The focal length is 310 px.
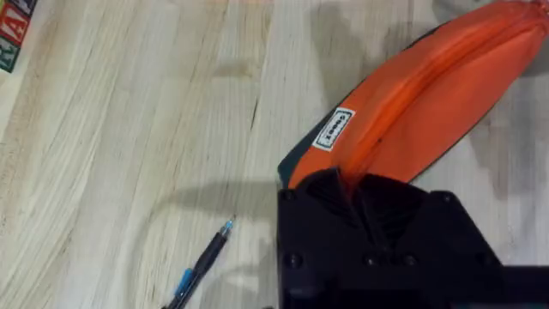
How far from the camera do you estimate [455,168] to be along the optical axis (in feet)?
0.899

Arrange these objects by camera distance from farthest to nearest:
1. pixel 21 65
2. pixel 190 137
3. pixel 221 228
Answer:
1. pixel 21 65
2. pixel 190 137
3. pixel 221 228

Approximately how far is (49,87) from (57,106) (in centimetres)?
2.3

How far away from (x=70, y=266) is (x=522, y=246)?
14.87 inches

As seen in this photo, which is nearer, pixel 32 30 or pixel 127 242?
pixel 127 242

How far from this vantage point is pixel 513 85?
29.0 centimetres

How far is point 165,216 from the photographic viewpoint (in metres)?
0.271

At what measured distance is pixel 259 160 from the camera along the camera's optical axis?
11.02 inches

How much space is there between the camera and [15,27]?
0.998 ft

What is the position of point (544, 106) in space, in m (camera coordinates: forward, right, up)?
(0.285, 0.248, 0.046)

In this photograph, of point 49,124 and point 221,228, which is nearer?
point 221,228

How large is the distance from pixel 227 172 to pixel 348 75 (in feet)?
0.476

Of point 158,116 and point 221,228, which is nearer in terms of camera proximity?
point 221,228

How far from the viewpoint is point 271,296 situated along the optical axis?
0.834ft

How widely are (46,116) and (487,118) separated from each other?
0.409 m

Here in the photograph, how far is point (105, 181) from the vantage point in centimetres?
28.0

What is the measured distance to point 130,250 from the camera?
0.871 ft

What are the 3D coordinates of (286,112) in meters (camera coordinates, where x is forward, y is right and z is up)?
(0.289, 0.013, 0.042)

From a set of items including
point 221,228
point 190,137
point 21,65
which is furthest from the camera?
point 21,65

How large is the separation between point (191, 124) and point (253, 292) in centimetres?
15.6

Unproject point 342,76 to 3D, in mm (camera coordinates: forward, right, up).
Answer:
(295, 67, 77)

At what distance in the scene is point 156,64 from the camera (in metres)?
0.304

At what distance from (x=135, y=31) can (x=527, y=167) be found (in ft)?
1.265
